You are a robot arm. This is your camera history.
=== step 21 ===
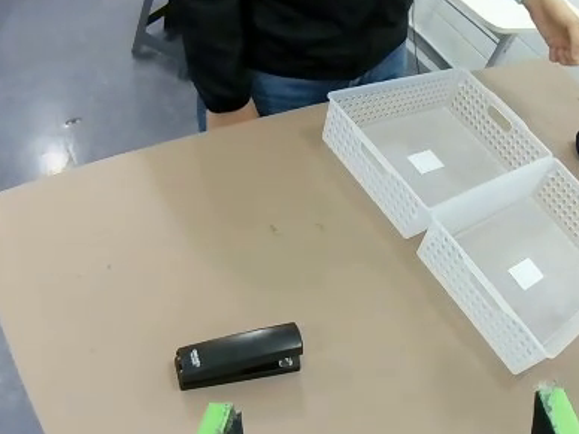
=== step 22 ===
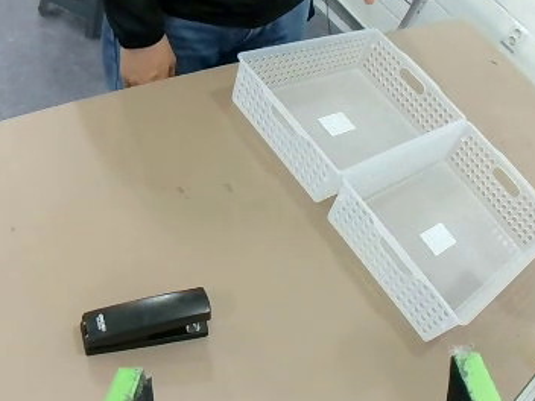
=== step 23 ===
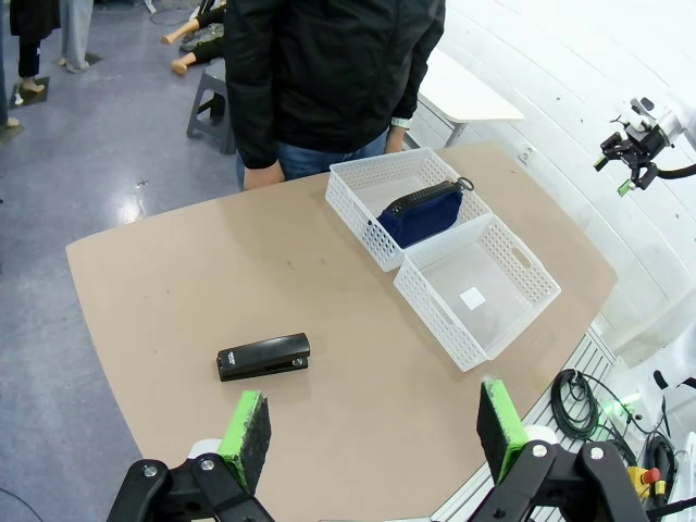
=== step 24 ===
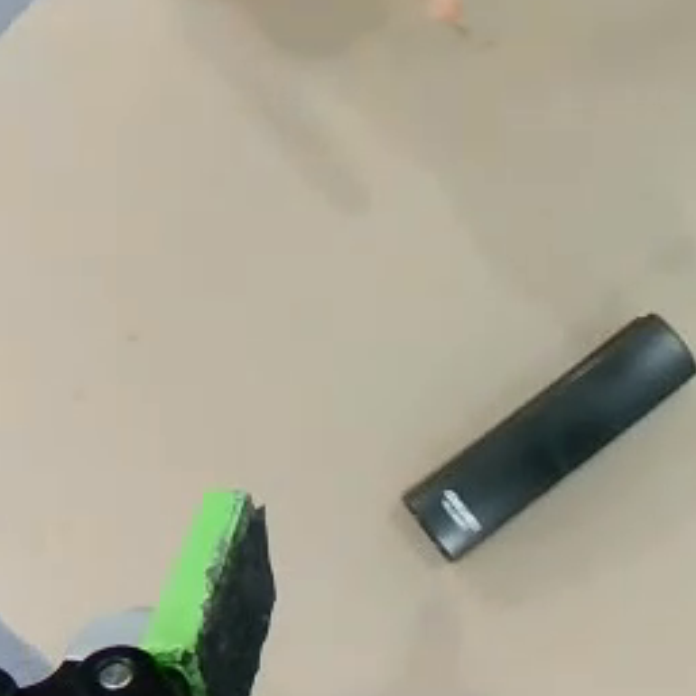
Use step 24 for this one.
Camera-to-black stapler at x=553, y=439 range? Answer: 33.3 cm
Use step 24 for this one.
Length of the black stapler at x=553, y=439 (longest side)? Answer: 11.2 cm
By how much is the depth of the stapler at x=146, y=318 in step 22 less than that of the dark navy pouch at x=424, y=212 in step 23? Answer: 23.8 cm
